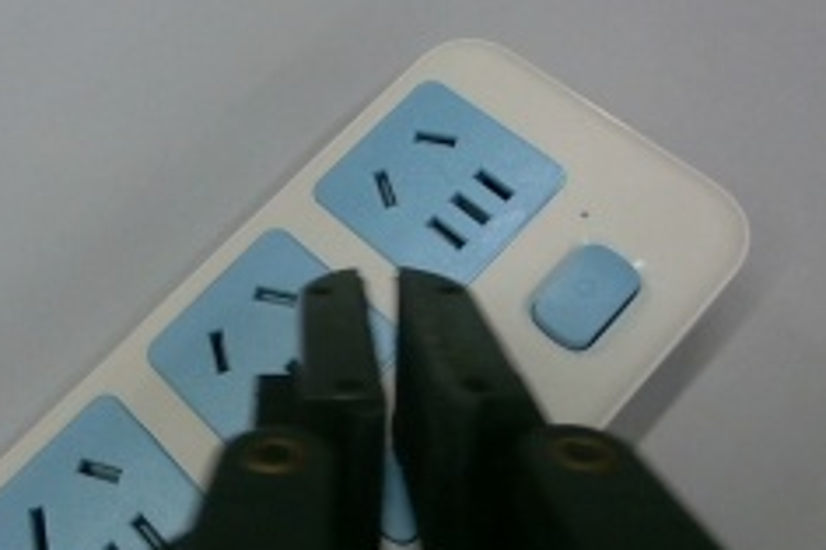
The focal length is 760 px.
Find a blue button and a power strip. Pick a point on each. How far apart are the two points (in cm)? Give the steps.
Blue button: at (589, 289), depth ~ 12.9 cm
Power strip: at (484, 183), depth ~ 14.0 cm
Gap in the image plane ~ 2.5 cm
Depth gap = 14.0 - 12.9 = 1.1 cm
Total distance = sqrt(gap in the image plane**2 + depth gap**2) = sqrt(2.5**2 + 1.1**2) = 2.7 cm
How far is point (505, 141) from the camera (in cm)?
14.2
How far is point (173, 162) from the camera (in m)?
0.189
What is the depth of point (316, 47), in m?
0.197
